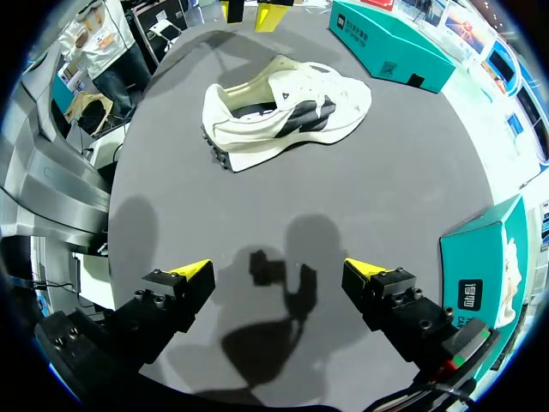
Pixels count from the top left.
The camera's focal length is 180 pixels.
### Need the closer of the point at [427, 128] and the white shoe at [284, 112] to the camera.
The white shoe at [284, 112]

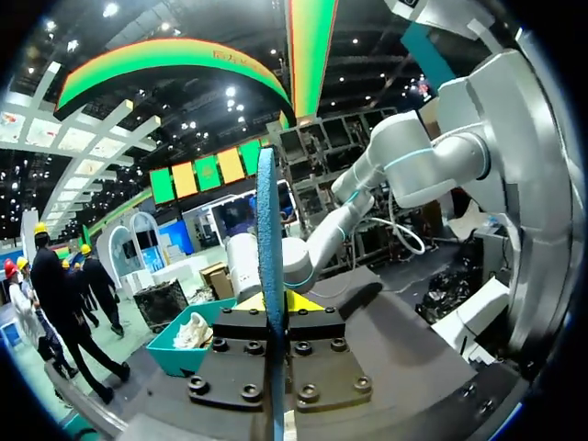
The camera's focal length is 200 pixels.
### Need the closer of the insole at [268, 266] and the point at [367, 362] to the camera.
The insole at [268, 266]

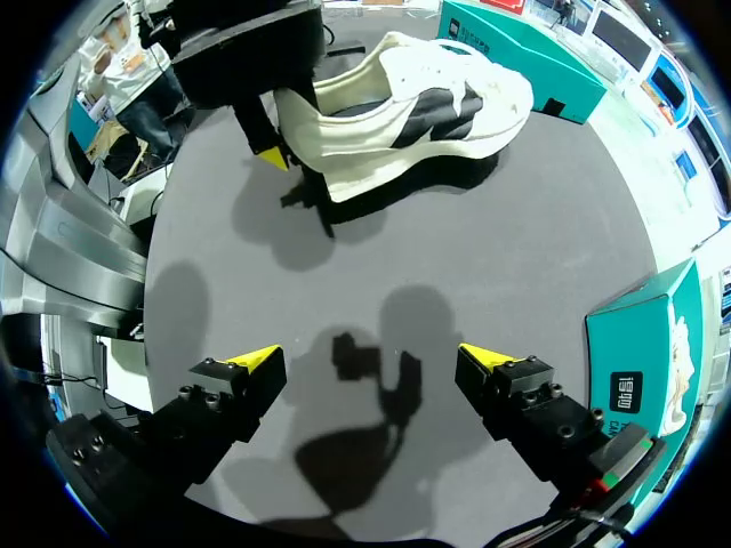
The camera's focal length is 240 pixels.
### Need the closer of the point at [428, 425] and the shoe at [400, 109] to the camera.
The shoe at [400, 109]

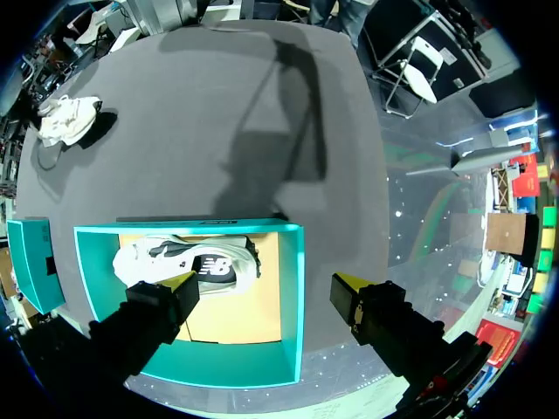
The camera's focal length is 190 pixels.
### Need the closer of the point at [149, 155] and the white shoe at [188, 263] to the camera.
The white shoe at [188, 263]

